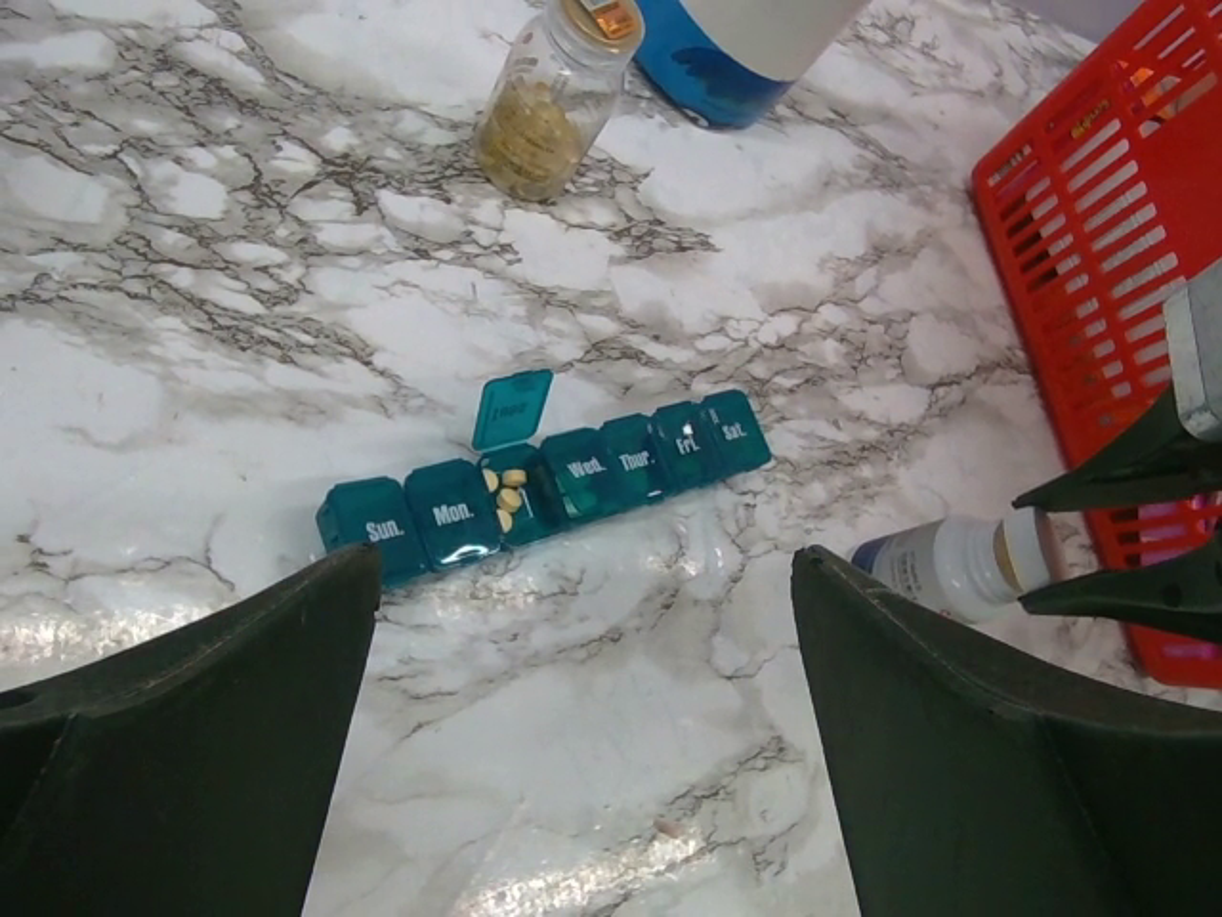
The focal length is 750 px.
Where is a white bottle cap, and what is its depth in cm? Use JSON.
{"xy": [1033, 545], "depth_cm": 30.3}
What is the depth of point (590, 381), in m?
0.355
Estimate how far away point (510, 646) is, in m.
0.300
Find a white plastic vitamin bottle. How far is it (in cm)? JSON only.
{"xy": [961, 564], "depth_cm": 32.3}
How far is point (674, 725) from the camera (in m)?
0.322
